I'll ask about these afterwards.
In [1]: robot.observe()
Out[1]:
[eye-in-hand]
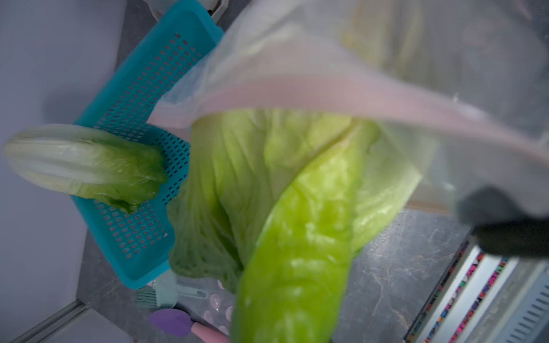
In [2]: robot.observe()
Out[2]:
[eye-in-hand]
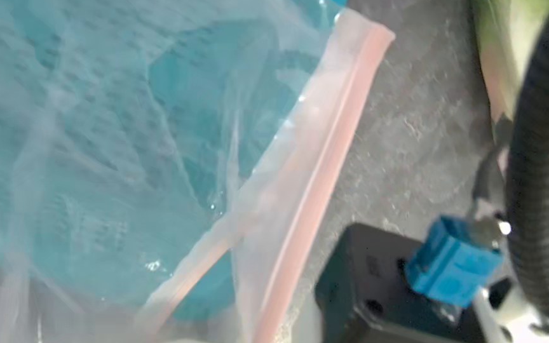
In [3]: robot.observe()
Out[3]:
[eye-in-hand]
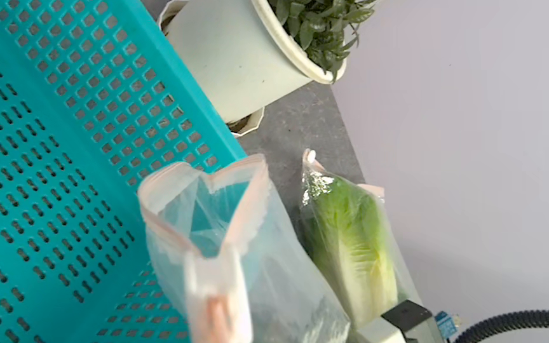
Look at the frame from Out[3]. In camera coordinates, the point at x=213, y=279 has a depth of 9.7 cm.
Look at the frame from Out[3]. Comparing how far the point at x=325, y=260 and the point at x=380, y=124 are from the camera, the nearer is the point at x=325, y=260.
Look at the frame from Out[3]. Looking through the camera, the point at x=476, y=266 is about 72.9 cm away.
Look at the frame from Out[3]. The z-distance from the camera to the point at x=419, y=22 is 76.3 cm.
